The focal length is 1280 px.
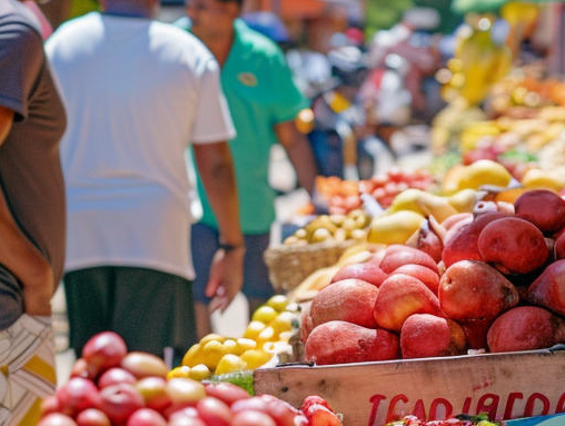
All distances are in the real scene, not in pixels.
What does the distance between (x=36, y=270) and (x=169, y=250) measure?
1.34 metres

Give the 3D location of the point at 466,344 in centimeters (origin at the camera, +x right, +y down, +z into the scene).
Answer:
(48, 34, 329)

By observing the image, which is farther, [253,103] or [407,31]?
[407,31]

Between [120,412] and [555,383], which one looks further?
[555,383]

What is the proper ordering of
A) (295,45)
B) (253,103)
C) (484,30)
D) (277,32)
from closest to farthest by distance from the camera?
(253,103) → (277,32) → (484,30) → (295,45)

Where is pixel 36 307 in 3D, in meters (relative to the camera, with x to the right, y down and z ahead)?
(-0.69, 0.27, 3.70)

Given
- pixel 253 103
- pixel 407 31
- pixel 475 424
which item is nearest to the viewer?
pixel 475 424

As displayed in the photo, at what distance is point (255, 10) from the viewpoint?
30.1m

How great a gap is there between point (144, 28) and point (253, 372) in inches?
86.9

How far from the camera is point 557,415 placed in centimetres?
290

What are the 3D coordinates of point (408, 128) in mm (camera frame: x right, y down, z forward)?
(2708, -1816, 27391)

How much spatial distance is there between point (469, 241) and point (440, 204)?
5.13 feet

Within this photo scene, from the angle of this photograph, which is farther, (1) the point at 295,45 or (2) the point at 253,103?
(1) the point at 295,45

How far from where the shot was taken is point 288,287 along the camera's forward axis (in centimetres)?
583

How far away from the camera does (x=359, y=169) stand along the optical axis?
16.0 meters

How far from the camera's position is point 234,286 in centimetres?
538

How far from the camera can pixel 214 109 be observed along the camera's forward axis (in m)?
5.09

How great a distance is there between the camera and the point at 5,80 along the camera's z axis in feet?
11.3

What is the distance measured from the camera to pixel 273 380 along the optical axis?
3125 mm

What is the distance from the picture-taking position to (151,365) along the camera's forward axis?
93.7 inches

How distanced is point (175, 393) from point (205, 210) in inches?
151

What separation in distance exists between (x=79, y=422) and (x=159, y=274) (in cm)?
269

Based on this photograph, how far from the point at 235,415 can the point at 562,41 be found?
36709 mm
